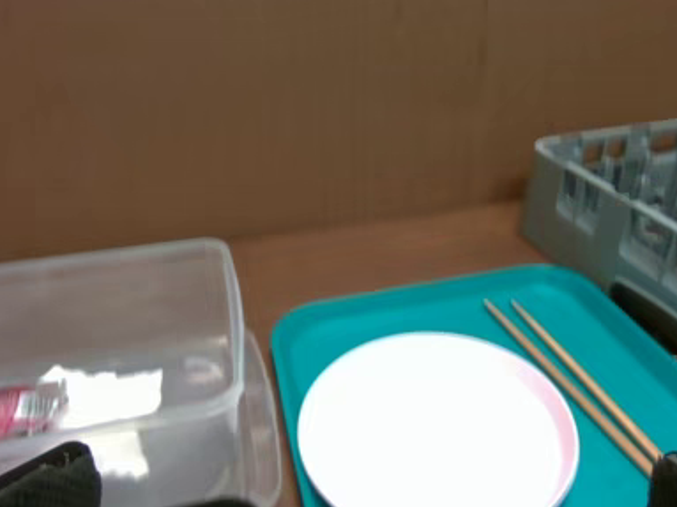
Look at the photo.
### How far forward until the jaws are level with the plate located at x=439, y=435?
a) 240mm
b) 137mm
a)

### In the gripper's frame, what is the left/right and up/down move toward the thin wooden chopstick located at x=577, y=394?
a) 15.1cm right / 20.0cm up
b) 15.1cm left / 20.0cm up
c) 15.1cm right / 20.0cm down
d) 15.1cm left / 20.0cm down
c)

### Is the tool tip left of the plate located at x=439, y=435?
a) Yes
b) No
a)

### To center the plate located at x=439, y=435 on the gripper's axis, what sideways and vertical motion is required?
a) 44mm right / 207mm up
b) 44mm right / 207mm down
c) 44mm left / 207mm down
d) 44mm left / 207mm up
b)

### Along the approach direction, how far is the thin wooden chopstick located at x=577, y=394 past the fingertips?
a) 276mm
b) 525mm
a)

